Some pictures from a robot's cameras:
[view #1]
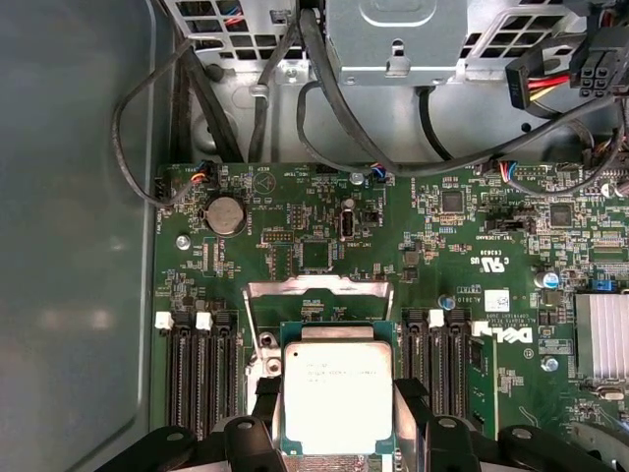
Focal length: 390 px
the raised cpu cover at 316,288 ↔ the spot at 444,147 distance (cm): 11.1
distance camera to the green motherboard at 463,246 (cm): 20.8
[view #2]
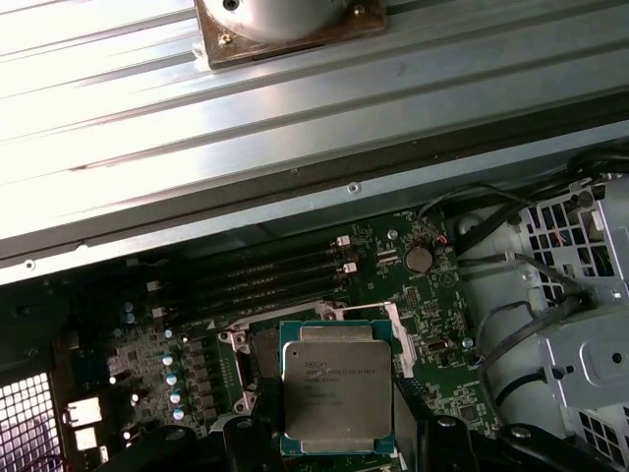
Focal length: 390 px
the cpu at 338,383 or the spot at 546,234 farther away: spot at 546,234
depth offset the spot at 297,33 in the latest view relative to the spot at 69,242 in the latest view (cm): 15.1
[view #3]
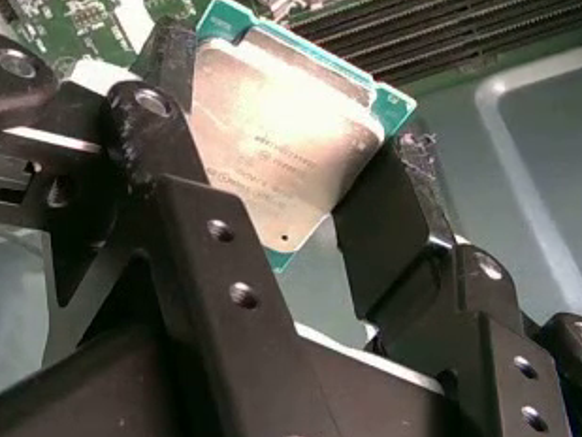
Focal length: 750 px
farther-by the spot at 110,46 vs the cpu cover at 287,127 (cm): 13.3
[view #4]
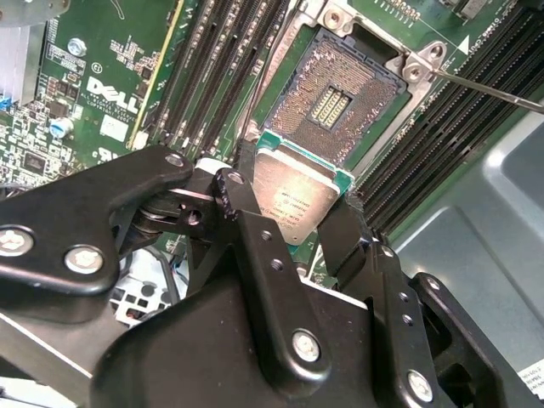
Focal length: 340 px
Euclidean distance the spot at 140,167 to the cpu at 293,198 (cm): 7.1
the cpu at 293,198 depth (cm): 14.8
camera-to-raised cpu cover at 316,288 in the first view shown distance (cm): 20.8
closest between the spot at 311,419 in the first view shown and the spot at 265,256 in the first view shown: spot at 311,419 in the first view shown
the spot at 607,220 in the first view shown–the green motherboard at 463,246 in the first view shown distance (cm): 7.9
